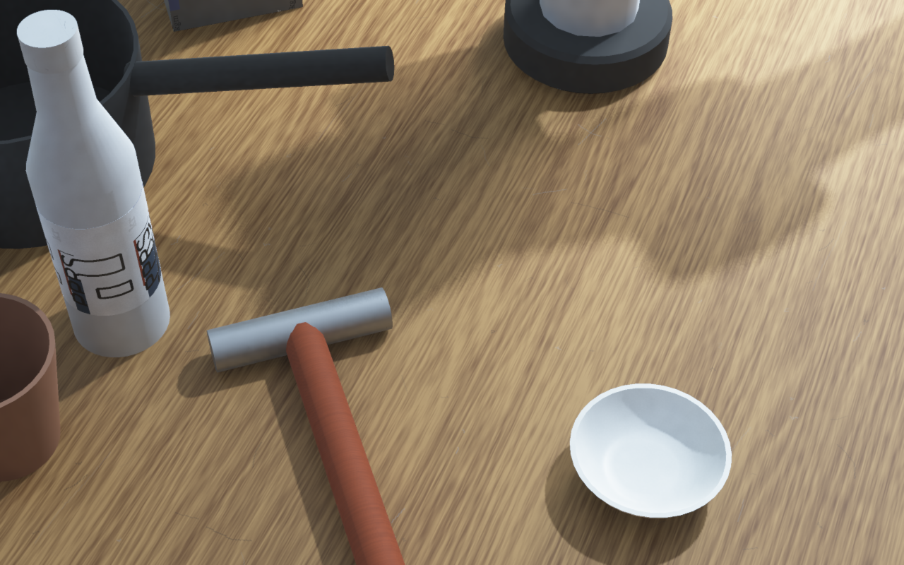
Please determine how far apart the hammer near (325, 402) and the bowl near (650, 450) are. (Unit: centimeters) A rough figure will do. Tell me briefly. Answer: About 19 centimeters apart.
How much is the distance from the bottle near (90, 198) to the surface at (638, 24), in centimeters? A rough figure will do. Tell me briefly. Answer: Just about 45 centimeters.
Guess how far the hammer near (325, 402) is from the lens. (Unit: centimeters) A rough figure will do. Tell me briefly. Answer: About 83 centimeters.
